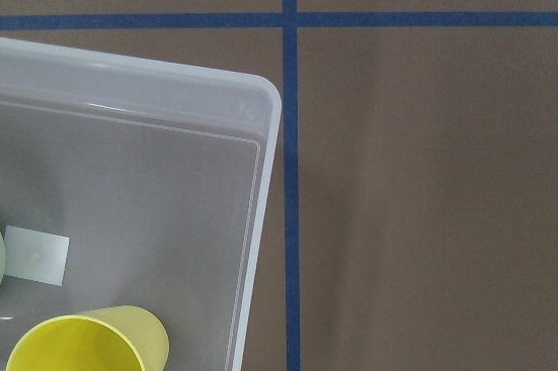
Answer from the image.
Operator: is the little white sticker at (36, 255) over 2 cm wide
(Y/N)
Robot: Y.
